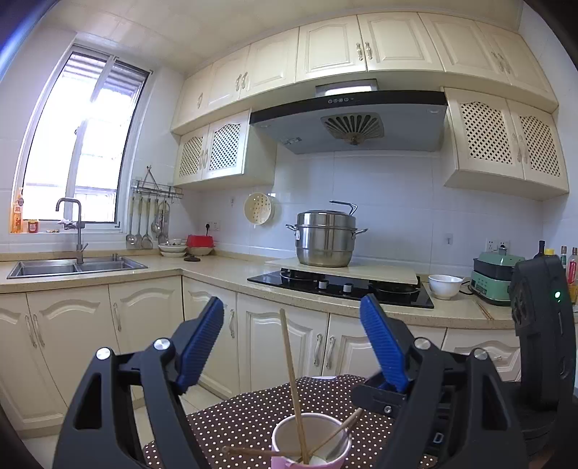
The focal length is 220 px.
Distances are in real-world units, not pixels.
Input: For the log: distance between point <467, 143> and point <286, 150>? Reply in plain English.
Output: From point <467, 143> to point <286, 150> it is 110.9 centimeters.
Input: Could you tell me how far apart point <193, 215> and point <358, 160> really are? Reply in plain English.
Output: A string stretched from point <193, 215> to point <358, 160> would measure 136.0 centimeters.
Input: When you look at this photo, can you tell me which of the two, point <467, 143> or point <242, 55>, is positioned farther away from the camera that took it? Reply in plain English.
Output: Measured from the camera, the farther of point <467, 143> and point <242, 55> is point <242, 55>.
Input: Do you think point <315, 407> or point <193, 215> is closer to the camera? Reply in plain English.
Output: Between point <193, 215> and point <315, 407>, the nearer to the camera turns out to be point <315, 407>.
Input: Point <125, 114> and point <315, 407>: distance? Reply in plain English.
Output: Point <125, 114> and point <315, 407> are 197.7 centimeters apart.
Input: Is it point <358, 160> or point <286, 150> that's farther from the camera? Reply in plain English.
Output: Of point <358, 160> and point <286, 150>, the more remote from the camera is point <286, 150>.
